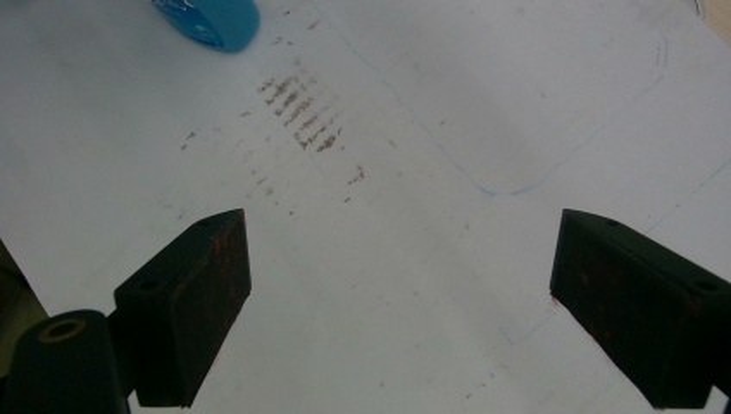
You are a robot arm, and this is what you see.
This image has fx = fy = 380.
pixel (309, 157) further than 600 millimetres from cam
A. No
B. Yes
A. No
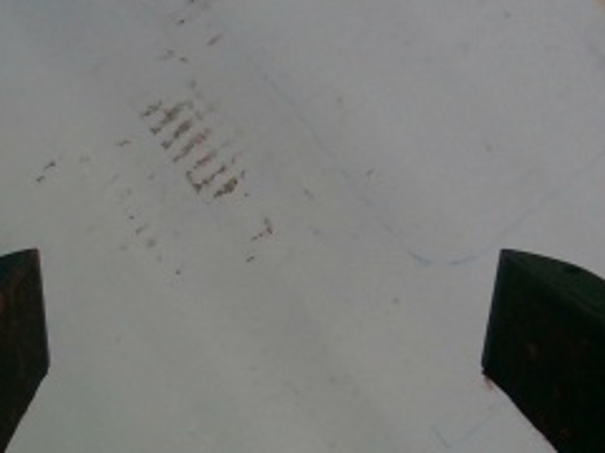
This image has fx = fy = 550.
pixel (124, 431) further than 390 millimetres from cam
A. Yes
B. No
B. No
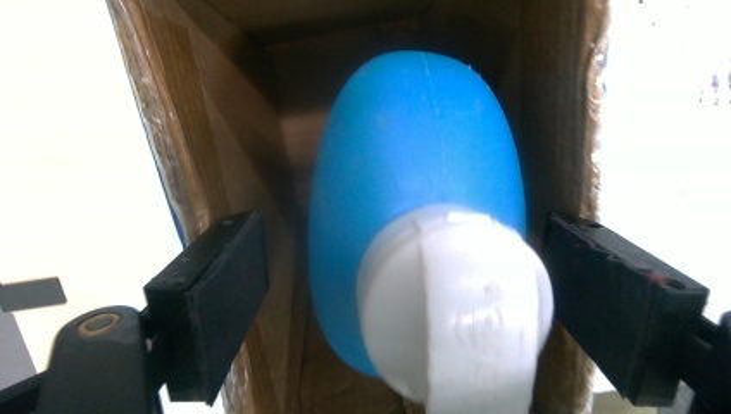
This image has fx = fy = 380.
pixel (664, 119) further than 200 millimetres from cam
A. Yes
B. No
A. Yes
